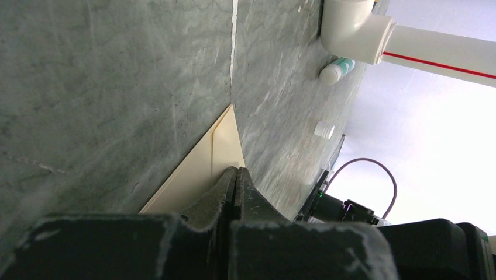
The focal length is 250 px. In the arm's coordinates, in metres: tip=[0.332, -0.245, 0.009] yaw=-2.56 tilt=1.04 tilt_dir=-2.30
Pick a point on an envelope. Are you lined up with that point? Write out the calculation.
Envelope: pixel (216, 154)
Spot straight below the gripper: (237, 171)
Error right in the picture ≈ -0.014 m
Error up in the picture ≈ 0.022 m
Picture right, in the arm's axes = (cos(yaw), sin(yaw)) = (cos(-2.56), sin(-2.56)) = (-0.836, -0.549)
Picture up, in the arm's axes = (-sin(yaw), cos(yaw)) = (0.549, -0.836)
Move = error right · picture right + error up · picture up = -0.014 · (-0.836, -0.549) + 0.022 · (0.549, -0.836) = (0.024, -0.011) m
Target = tip + move = (0.332, -0.245) + (0.024, -0.011) = (0.356, -0.256) m
Length of the move = √(0.024² + (-0.011)²) = 0.026 m
Lined up (within 0.02 m)? 0.026 ≥ 0.02, so no
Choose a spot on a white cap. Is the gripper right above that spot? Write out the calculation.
White cap: pixel (324, 129)
Spot straight below the gripper: (237, 171)
Error right in the picture ≈ 0.191 m
Error up in the picture ≈ -0.081 m (measured parallel to the ground, though from here the point appears above the landing spot)
Picture right, in the arm's axes = (cos(yaw), sin(yaw)) = (cos(-2.56), sin(-2.56)) = (-0.836, -0.549)
Picture up, in the arm's axes = (-sin(yaw), cos(yaw)) = (0.549, -0.836)
Move = error right · picture right + error up · picture up = 0.191 · (-0.836, -0.549) + (-0.081) · (0.549, -0.836) = (-0.204, -0.037) m
Target = tip + move = (0.332, -0.245) + (-0.204, -0.037) = (0.128, -0.282) m
Length of the move = √((-0.204)² + (-0.037)²) = 0.207 m
Lined up (within 0.02 m)? 0.207 ≥ 0.02, so no
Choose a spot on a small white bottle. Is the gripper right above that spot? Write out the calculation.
Small white bottle: pixel (334, 71)
Spot straight below the gripper: (237, 171)
Error right in the picture ≈ 0.150 m
Error up in the picture ≈ 0.013 m
Picture right, in the arm's axes = (cos(yaw), sin(yaw)) = (cos(-2.56), sin(-2.56)) = (-0.836, -0.549)
Picture up, in the arm's axes = (-sin(yaw), cos(yaw)) = (0.549, -0.836)
Move = error right · picture right + error up · picture up = 0.150 · (-0.836, -0.549) + 0.013 · (0.549, -0.836) = (-0.118, -0.093) m
Target = tip + move = (0.332, -0.245) + (-0.118, -0.093) = (0.214, -0.338) m
Length of the move = √((-0.118)² + (-0.093)²) = 0.150 m
Lined up (within 0.02 m)? 0.150 ≥ 0.02, so no
